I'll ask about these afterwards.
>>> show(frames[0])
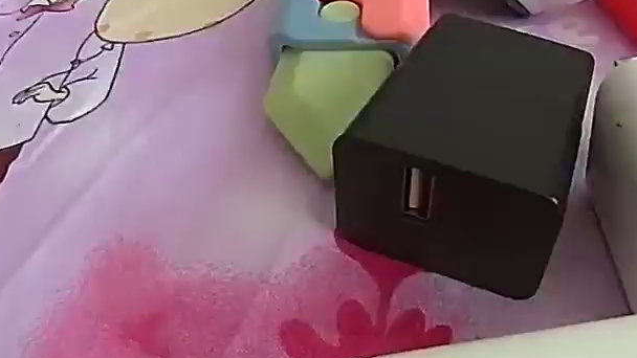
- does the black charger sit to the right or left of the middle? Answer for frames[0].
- Right
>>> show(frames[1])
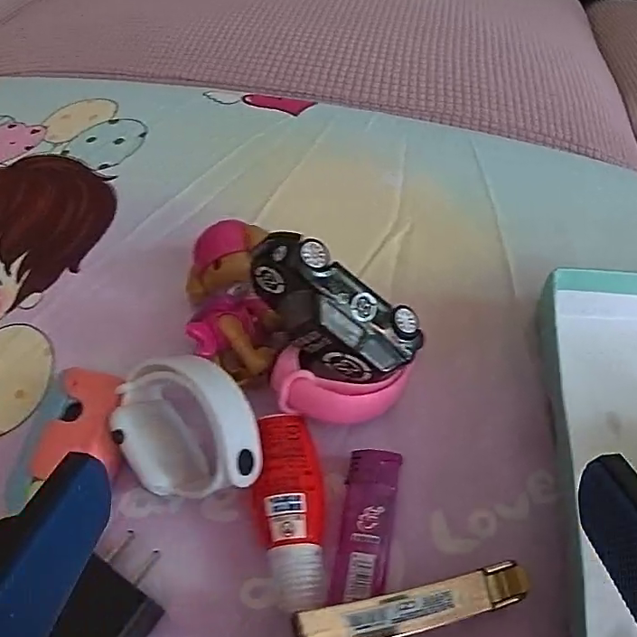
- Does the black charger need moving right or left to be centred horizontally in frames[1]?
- Right
